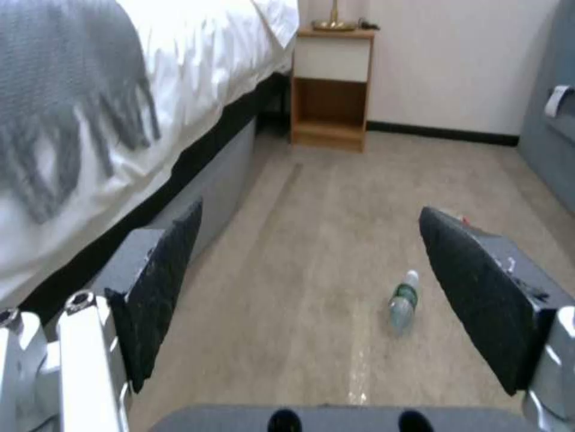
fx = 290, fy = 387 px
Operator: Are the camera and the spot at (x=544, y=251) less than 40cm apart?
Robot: No
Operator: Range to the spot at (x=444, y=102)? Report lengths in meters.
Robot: ~1.643m
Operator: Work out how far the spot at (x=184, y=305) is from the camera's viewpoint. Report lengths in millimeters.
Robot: ~779mm
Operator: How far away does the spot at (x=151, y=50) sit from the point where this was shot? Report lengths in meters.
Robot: ~0.549m
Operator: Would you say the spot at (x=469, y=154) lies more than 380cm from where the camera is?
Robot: No
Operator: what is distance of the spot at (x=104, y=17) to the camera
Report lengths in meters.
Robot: ~0.465m
